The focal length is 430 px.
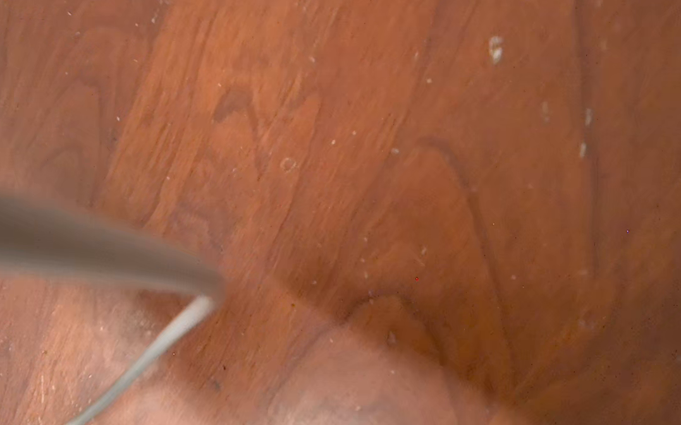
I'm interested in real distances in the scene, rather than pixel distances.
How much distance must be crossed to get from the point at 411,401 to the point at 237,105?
0.322 ft

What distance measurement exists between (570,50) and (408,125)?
0.039 metres

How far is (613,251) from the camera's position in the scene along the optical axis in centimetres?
11.4

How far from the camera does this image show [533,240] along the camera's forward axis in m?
0.118

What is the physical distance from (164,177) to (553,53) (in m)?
0.118

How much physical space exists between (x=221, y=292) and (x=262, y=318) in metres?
0.016

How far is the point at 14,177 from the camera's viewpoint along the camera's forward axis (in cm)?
16.0

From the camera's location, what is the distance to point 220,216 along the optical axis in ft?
0.450

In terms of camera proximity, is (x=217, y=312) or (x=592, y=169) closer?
(x=592, y=169)

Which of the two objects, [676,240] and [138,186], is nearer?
[676,240]

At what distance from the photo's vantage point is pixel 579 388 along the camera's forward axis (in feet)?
0.383

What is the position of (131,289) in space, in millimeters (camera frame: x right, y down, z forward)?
(-79, 27, 147)

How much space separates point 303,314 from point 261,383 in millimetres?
27

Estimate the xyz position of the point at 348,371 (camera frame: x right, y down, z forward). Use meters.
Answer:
(0.001, 0.044, 0.129)

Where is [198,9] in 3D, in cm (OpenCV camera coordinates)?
(-4.9, -6.4, 13.6)

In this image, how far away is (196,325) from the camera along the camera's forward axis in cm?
14.1

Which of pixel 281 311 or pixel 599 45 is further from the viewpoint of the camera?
pixel 281 311

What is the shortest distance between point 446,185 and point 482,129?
0.63 inches

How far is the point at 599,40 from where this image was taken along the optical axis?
0.371 feet

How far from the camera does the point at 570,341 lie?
0.383ft

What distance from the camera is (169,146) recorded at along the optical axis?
0.462 ft
